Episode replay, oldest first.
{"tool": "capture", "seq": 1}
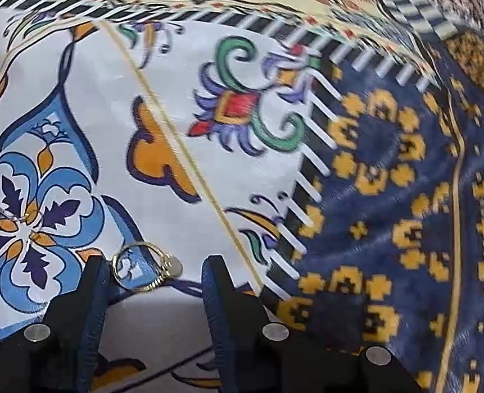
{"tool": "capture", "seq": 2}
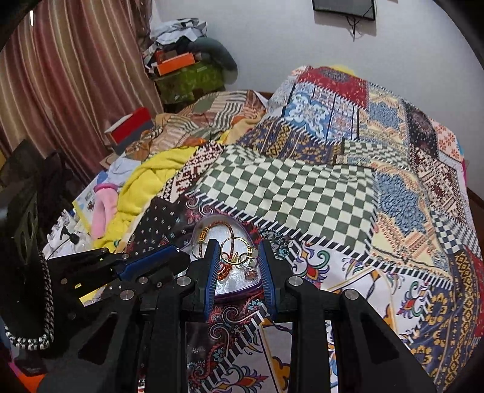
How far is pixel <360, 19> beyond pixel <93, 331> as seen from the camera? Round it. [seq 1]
around 7 cm
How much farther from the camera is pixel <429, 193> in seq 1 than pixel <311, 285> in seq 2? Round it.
5 cm
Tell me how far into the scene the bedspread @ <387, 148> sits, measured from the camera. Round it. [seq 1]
around 12 cm
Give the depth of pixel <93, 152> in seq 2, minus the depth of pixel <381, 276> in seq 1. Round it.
107 cm
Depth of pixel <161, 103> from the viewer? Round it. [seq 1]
around 12 cm
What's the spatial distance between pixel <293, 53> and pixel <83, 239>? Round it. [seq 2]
around 155 cm
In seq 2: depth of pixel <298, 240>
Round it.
around 20 cm
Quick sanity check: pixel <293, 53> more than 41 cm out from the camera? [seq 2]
yes
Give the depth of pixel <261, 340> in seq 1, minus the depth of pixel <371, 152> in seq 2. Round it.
-24 cm
